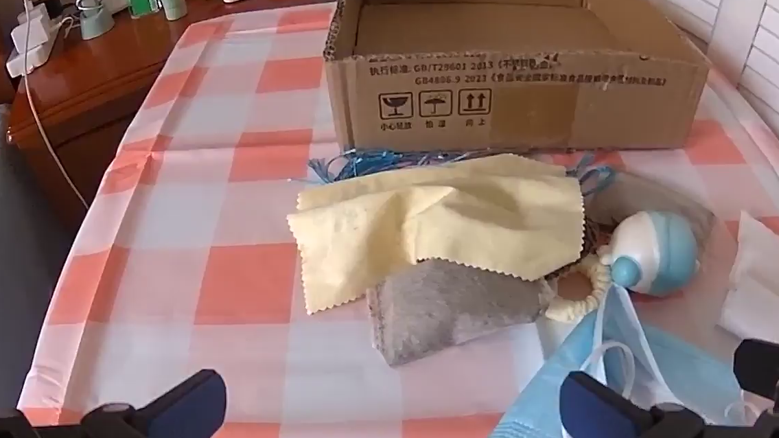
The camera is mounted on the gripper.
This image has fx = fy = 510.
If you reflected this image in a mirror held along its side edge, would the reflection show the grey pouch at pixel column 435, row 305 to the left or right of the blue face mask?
Right.

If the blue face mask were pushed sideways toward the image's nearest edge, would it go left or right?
Right.

